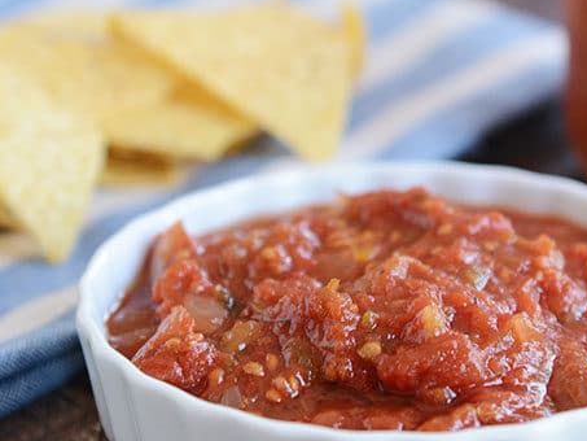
### depth of the triangular tortilla chip at (259, 65)
Answer in a sentence.
The triangular tortilla chip at (259, 65) appears at a camera distance of 60.9 centimeters.

### depth of point (11, 200)
Answer in a sentence.
Point (11, 200) appears at a camera distance of 53.5 centimeters.

### depth of point (195, 66)
Answer in a sentence.
Point (195, 66) appears at a camera distance of 59.5 centimeters.

### depth of point (471, 265)
Answer in a sentence.
Point (471, 265) appears at a camera distance of 49.5 centimeters.

### depth of point (401, 109)
Answer in a sentence.
Point (401, 109) appears at a camera distance of 63.0 centimeters.

### What distance separates point (195, 66) from the triangular tortilla chip at (259, 65)? Answer in a sentence.
The distance of point (195, 66) from the triangular tortilla chip at (259, 65) is about 2.1 centimeters.

### Please estimate how far point (401, 109) lies from point (471, 265). Answer in a sentence.
Point (401, 109) and point (471, 265) sit about 13.9 centimeters from each other.

